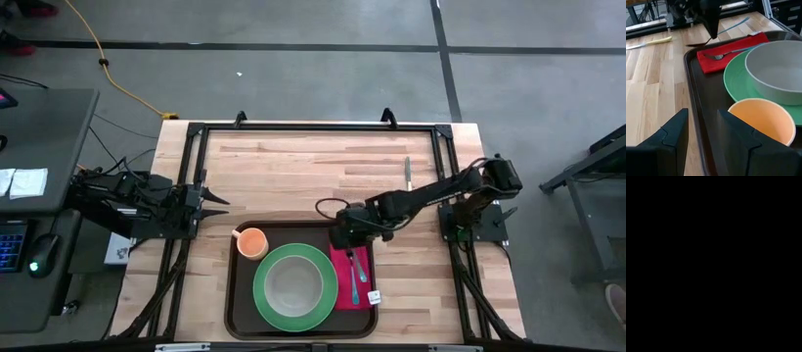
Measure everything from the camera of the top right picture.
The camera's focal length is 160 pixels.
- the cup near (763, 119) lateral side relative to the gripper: right
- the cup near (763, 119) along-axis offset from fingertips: 122 mm
